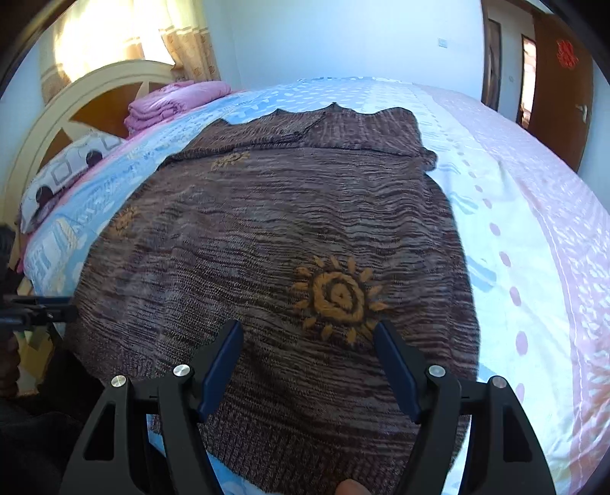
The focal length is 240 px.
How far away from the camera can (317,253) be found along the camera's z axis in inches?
5.88

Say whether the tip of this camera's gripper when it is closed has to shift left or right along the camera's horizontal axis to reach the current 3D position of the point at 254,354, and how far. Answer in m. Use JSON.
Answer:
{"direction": "left", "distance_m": 0.030}

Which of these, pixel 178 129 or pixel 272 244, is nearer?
pixel 272 244

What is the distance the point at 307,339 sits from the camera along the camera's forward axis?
12.1 centimetres

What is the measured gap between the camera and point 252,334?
0.125 metres

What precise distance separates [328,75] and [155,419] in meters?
2.516

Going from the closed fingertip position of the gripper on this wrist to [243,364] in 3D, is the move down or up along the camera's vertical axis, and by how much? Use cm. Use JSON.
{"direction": "down", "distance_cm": 2.1}

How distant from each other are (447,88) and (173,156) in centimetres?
240.6

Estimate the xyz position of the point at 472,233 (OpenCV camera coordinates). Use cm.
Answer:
(12.7, -2.2, 14.7)

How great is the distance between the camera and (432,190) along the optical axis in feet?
0.575

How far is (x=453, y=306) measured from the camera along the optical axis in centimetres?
11.1

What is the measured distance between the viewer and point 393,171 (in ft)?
0.664

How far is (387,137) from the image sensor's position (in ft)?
0.857

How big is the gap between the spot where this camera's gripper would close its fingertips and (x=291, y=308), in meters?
0.014

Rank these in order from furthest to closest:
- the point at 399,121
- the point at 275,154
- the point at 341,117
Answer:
the point at 341,117 → the point at 399,121 → the point at 275,154

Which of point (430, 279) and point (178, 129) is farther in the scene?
point (178, 129)

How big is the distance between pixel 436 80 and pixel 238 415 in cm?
254.1

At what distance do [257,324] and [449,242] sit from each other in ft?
0.439

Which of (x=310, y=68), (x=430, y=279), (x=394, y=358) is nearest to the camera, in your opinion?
(x=394, y=358)

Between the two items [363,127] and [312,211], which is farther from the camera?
[363,127]

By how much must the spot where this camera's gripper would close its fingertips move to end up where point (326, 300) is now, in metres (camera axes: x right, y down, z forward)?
(0.009, -0.014, 0.001)

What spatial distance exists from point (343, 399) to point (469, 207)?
0.602 feet

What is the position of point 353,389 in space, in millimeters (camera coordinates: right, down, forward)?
(23, 64, 104)

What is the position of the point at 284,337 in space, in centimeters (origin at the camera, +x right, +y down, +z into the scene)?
(-1.3, 4.2, 12.2)

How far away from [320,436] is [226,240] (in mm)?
142

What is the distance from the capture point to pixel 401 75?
1.529 metres

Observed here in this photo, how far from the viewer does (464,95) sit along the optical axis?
30.66 inches
